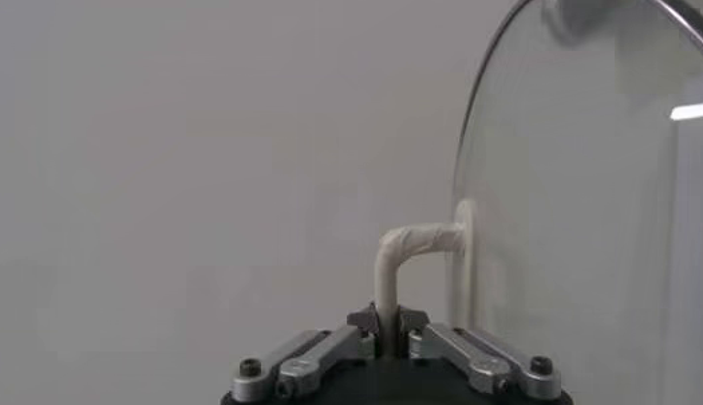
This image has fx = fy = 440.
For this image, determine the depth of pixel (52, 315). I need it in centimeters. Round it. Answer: around 55 cm
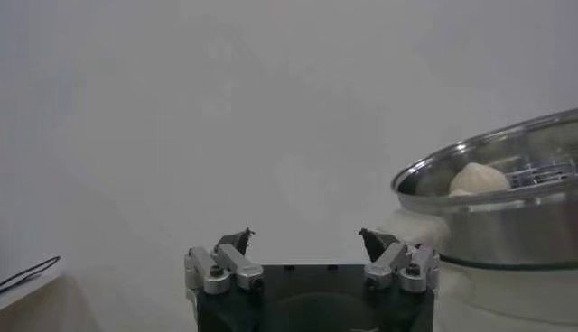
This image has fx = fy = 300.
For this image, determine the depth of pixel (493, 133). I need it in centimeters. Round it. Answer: around 45 cm
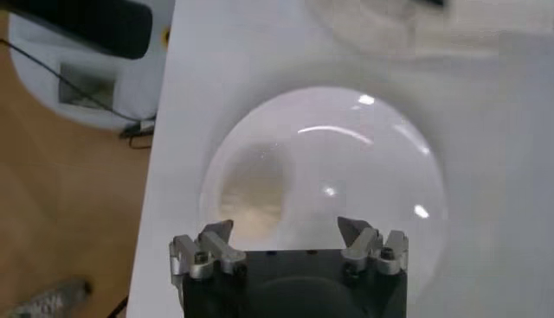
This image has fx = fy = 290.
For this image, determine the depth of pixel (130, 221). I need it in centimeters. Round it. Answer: around 110 cm
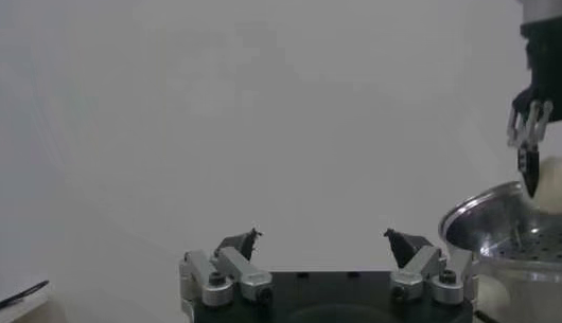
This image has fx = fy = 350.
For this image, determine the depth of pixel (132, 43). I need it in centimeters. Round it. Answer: around 59 cm
